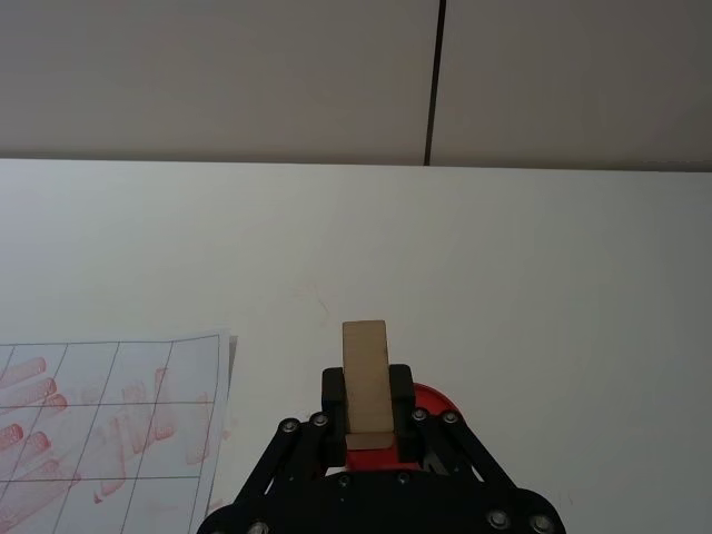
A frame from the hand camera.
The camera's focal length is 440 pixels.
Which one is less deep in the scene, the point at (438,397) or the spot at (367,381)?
Pretty sure it's the spot at (367,381).
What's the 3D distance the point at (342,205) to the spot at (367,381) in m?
My estimate is 0.199 metres.
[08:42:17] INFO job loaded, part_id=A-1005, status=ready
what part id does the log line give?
the part id is A-1005.
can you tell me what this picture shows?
a black gripper is holding a small block over a white surface, with a red round thing beneath it and a sheet of gridded paper covered in reddish marks off to the left.
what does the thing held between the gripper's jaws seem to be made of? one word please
wood
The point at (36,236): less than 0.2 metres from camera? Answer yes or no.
No.
